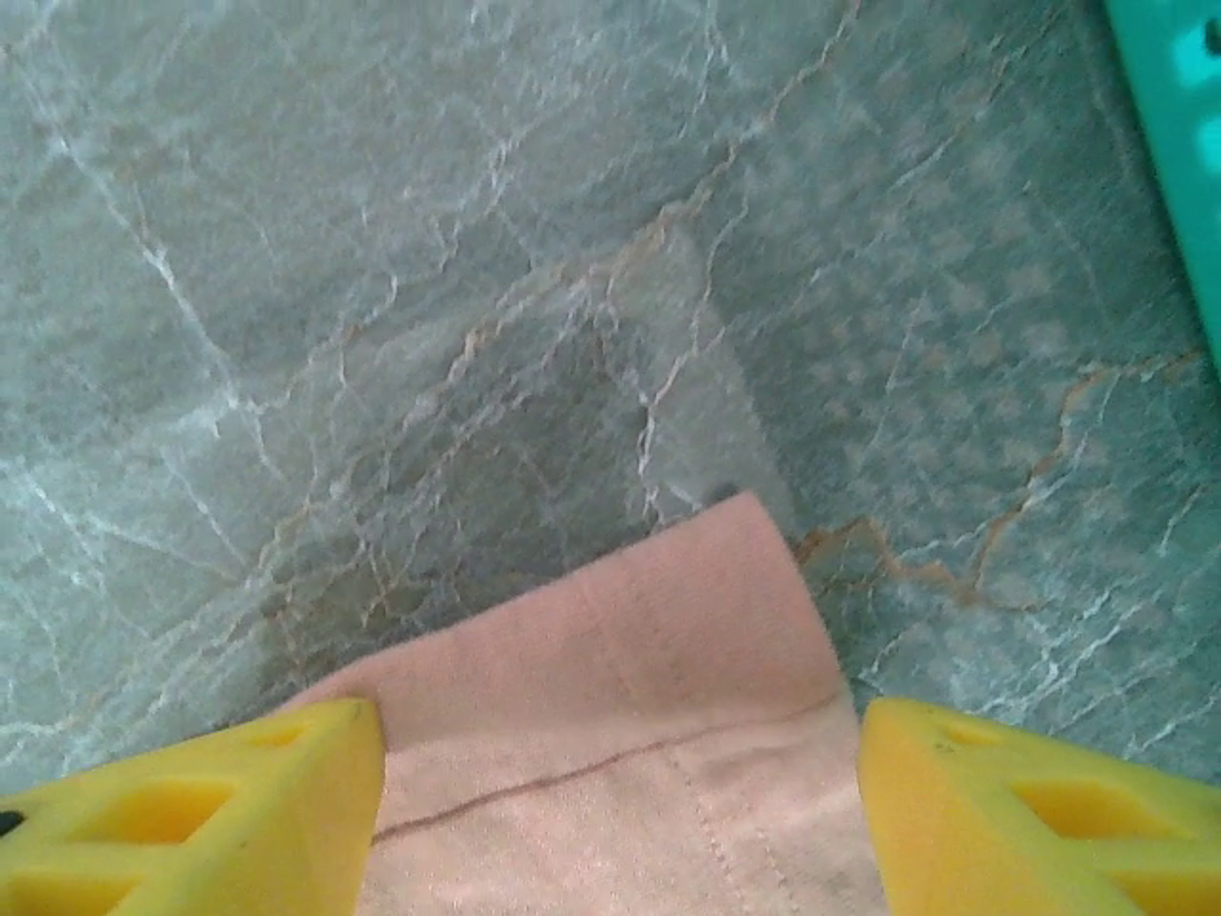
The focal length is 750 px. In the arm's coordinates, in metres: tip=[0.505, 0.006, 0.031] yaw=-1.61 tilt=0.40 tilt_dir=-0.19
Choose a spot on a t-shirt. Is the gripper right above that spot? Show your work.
T-shirt: pixel (649, 726)
Spot straight below the gripper: (618, 714)
Offset right in the image ≈ 0.004 m
Offset up in the image ≈ -0.002 m
Image right, in the arm's axes = (cos(yaw), sin(yaw)) = (cos(-1.61), sin(-1.61)) = (-0.039, -0.999)
Image up, in the arm's axes = (-sin(yaw), cos(yaw)) = (0.999, -0.039)
Move = offset right × image right + offset up × image up = 0.004 × (-0.039, -0.999) + (-0.002) × (0.999, -0.039) = (-0.002, -0.004) m
Target = tip + move = (0.505, 0.006) + (-0.002, -0.004) = (0.503, 0.002) m
Length of the move = √((-0.002)² + (-0.004)²) = 0.004 m
Lined up (within 0.02 m)? 0.004 < 0.02, so yes
